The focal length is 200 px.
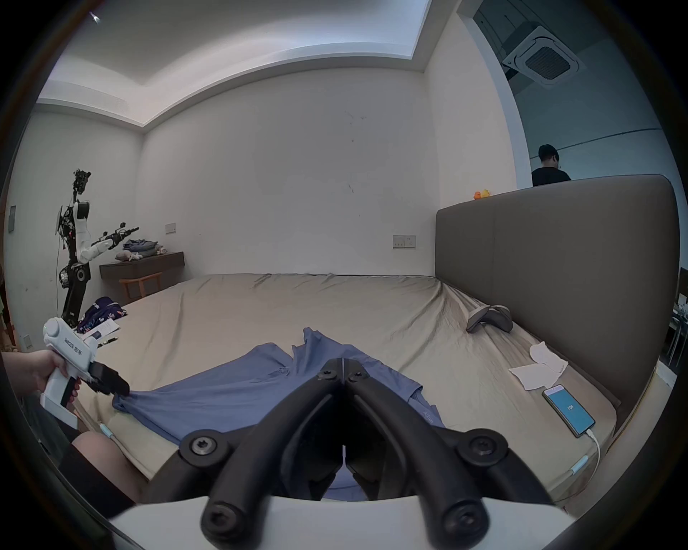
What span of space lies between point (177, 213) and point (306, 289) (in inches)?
61.75

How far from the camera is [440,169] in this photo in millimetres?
1269

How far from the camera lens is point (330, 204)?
1416 mm

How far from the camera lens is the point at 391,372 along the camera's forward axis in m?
0.41

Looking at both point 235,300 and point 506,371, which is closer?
point 506,371

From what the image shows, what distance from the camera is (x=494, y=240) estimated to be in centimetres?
69.1

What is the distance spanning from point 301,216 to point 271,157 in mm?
557

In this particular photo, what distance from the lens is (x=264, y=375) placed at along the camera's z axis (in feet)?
1.37

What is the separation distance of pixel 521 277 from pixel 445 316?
33.0cm

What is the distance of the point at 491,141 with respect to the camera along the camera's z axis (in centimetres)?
64.9

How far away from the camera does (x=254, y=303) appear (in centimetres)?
89.9

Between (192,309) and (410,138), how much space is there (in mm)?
1790

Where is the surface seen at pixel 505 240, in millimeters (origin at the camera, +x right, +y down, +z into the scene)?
(620, -136, 617)

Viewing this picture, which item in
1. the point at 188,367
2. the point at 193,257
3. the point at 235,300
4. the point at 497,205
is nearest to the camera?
the point at 188,367

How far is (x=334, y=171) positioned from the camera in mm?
1363

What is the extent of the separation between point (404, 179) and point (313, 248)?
85.1cm

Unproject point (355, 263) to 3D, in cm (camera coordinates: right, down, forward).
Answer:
(8.3, -9.1, 149.3)

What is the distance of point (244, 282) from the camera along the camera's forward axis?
51.13 inches

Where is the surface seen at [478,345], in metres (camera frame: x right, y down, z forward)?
(0.399, 0.207, 0.496)

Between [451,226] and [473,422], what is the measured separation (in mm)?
1109

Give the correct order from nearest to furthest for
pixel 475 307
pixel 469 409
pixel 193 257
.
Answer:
pixel 469 409 < pixel 475 307 < pixel 193 257

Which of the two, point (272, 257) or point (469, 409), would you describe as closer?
point (469, 409)
